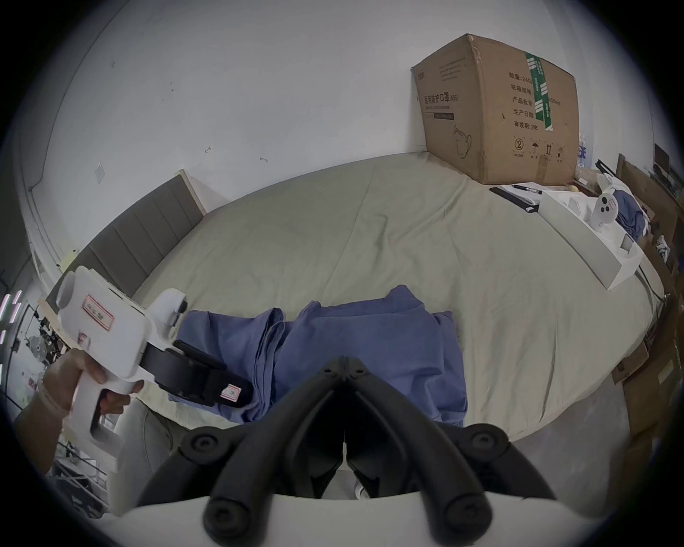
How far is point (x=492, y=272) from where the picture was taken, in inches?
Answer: Close to 10.5 in.
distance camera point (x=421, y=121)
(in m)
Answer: Its depth is about 0.840 m.
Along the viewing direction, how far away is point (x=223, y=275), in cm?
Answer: It's roughly 45.8 cm from the lens.
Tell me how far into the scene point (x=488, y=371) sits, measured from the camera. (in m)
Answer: 0.173 m from the camera.
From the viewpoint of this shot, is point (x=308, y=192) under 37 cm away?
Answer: no
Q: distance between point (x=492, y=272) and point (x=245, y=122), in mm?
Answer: About 1292 mm apart.
